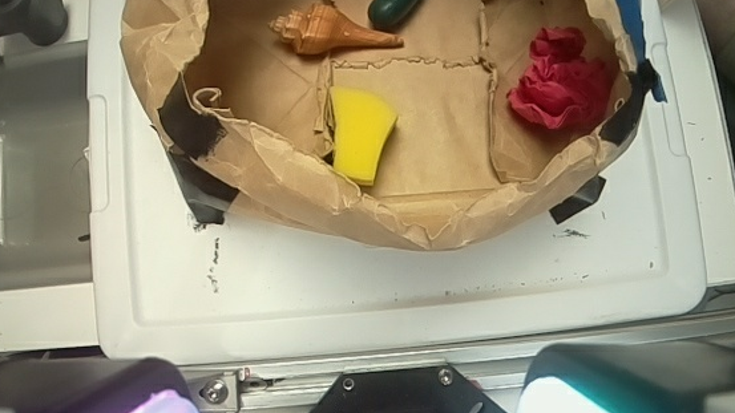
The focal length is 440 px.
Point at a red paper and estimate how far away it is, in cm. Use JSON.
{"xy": [561, 88], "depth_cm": 24.7}
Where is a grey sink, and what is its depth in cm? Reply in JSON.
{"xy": [7, 173], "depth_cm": 37.6}
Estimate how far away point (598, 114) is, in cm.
24.7
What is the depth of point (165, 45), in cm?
18.5
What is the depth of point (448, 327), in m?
0.278
